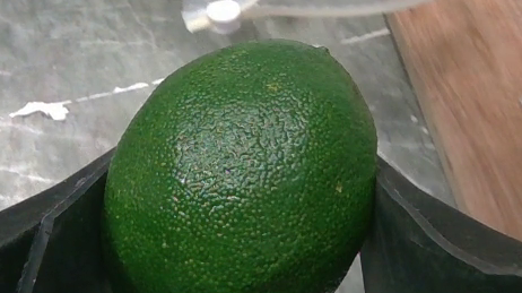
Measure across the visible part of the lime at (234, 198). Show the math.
Physical size ~ 6.2 cm
Endpoints: (104, 208), (374, 188)
Size in the image = sqrt((374 - 104)**2 + (208 - 188)**2) = 271 px
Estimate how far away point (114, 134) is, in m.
0.319
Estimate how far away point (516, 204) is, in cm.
30.4
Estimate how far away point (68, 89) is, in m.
0.329
